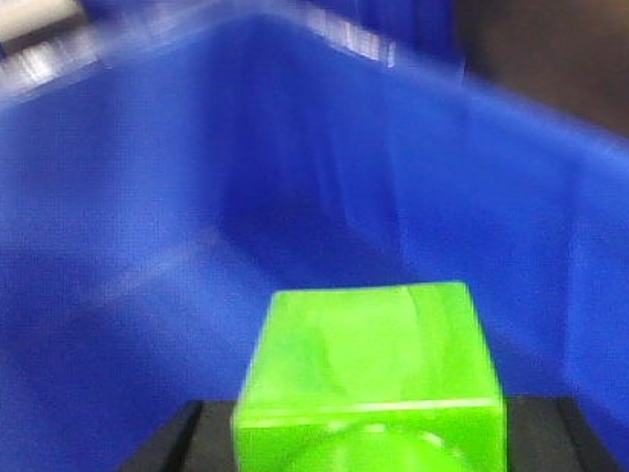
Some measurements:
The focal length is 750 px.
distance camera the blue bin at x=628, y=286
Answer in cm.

34.3 centimeters

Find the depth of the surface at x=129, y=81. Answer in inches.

18.5 inches

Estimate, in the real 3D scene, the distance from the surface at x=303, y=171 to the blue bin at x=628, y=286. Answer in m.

0.281 meters

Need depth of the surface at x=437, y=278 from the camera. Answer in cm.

48.3 centimeters

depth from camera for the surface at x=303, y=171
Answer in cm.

56.7 centimeters

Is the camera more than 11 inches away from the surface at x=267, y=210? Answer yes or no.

yes

